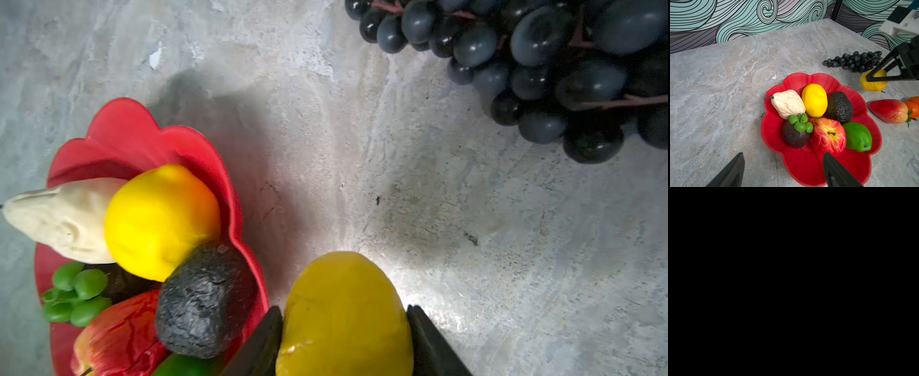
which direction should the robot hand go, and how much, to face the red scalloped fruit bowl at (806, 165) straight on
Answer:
4.5 centimeters right, then 11.2 centimeters down
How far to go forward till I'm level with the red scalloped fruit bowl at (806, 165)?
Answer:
6.2 centimeters
